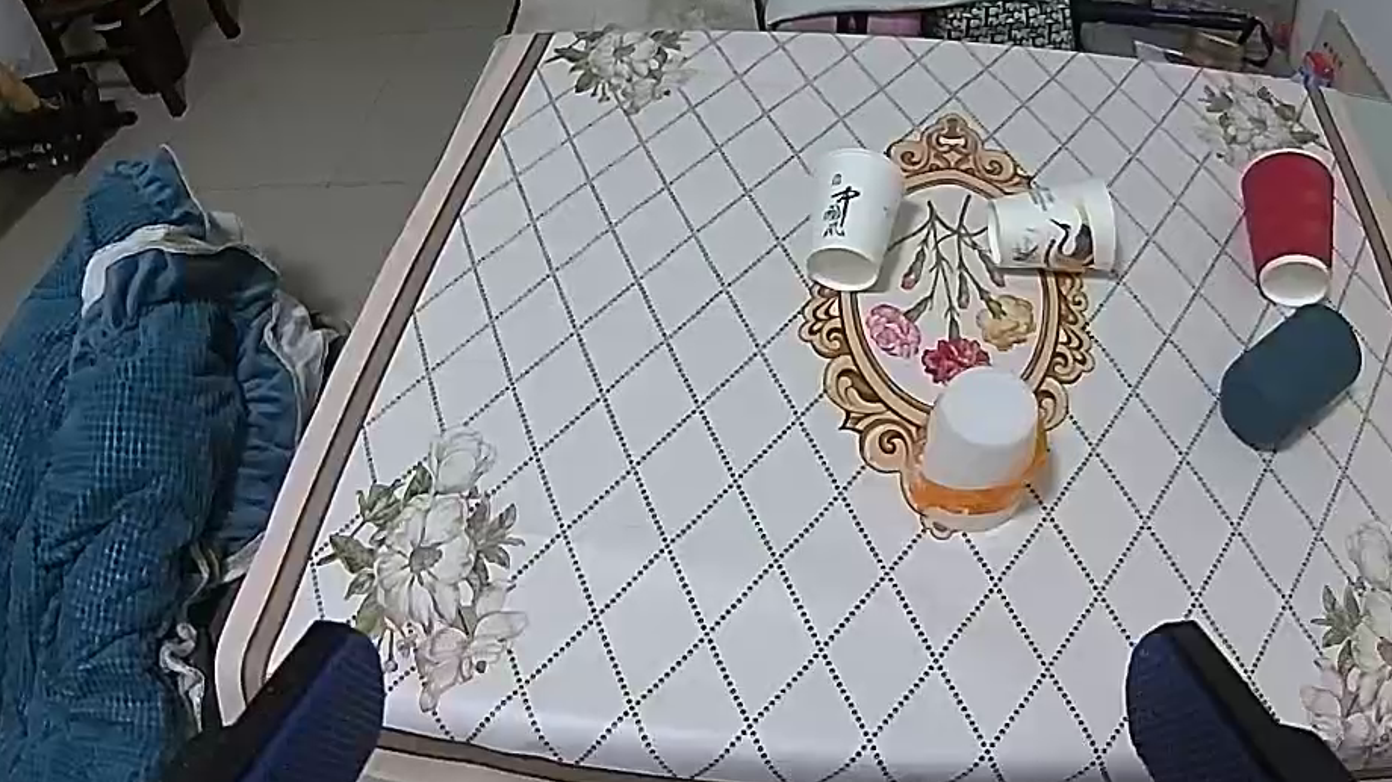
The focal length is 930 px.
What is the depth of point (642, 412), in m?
0.625
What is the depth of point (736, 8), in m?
1.432
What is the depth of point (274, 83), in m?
2.149
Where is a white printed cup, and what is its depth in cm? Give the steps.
Location: (857, 179)
Edges: (843, 291), (867, 149)
Size in pixels = sqrt((867 - 843)^2 + (291 - 149)^2) = 144 px
Actual size ≈ 10.7 cm
Depth = focal length * actual size / size in pixels = 930 * 10.7 / 144 = 69.1 cm
